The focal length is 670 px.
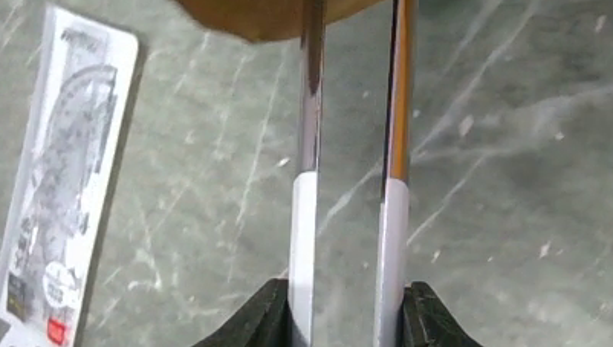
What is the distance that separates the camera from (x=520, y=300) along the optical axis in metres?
0.205

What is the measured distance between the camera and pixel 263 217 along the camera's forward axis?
10.83 inches

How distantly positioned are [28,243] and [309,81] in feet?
0.913

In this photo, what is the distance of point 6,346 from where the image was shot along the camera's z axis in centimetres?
38.1

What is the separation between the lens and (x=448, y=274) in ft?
0.727

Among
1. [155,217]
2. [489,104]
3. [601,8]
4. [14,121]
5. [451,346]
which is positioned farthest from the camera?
[14,121]

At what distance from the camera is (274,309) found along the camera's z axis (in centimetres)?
12.3

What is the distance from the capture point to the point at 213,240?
29.3cm

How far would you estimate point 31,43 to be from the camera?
389mm

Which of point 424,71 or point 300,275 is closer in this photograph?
point 300,275

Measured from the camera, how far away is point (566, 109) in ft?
0.653

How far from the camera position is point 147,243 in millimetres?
321

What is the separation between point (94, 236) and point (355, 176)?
15.8 centimetres

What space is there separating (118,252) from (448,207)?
7.13 inches

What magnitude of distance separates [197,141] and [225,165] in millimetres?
20

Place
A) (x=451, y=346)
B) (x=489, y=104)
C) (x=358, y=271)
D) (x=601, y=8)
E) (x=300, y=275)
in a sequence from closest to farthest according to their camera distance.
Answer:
(x=451, y=346), (x=300, y=275), (x=601, y=8), (x=489, y=104), (x=358, y=271)

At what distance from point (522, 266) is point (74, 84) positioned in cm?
25.0

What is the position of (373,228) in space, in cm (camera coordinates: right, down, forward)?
(2.5, 2.0, 24.1)

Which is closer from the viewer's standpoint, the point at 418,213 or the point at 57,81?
the point at 418,213

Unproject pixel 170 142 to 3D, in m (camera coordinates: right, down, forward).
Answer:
(-0.061, -0.013, 0.313)

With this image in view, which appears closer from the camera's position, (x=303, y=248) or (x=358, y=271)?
(x=303, y=248)

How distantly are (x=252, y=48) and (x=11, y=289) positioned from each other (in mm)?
209

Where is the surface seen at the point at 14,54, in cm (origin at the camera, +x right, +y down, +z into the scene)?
(-16.4, -6.7, 39.9)
